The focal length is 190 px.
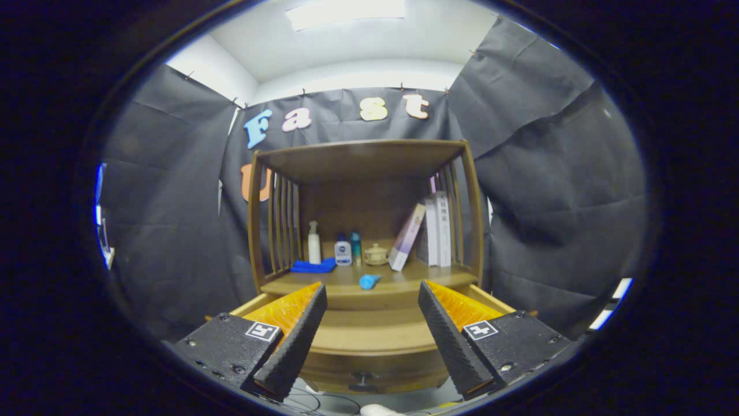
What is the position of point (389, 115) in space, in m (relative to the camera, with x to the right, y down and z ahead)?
(0.119, -0.854, 1.270)

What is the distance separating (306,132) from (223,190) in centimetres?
82.0

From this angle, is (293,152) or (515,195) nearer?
(293,152)

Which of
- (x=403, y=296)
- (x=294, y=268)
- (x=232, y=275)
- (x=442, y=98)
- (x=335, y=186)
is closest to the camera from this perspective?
(x=403, y=296)

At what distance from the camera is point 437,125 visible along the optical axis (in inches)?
47.55

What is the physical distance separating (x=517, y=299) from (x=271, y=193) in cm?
124.8

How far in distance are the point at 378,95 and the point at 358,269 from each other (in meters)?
1.535

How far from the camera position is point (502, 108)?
0.677m

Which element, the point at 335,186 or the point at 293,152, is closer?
the point at 293,152

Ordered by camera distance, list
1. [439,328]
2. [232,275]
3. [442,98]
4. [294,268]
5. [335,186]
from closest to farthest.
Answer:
[439,328] → [294,268] → [335,186] → [232,275] → [442,98]

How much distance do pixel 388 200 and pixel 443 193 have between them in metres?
0.240

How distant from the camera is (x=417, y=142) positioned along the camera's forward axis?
16.57 inches

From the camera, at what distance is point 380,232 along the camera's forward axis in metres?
0.720

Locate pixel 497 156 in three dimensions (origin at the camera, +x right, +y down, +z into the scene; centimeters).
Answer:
(69.0, -35.1, 83.5)

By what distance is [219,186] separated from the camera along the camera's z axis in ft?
3.288

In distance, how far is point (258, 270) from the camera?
369 mm

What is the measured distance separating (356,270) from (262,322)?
542 millimetres

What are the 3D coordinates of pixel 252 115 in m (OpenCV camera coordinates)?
(-1.066, -0.950, 1.125)

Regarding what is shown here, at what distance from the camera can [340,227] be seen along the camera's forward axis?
72.0 cm

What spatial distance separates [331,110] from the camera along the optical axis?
1.276m

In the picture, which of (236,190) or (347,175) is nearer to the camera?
(347,175)

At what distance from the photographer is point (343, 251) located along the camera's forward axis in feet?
2.197

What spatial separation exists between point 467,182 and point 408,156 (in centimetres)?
18.8
